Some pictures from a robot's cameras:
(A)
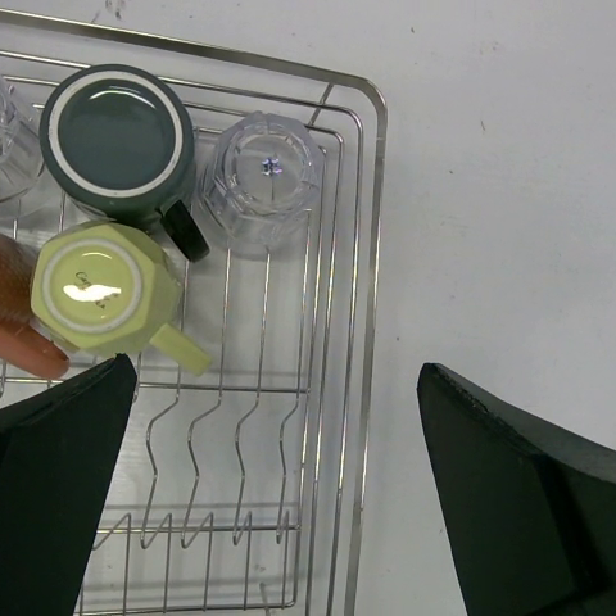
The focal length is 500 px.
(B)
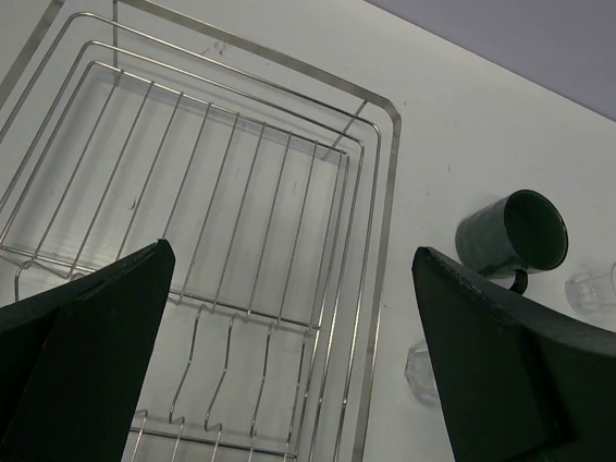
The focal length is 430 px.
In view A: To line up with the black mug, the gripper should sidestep left.
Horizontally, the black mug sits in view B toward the right.
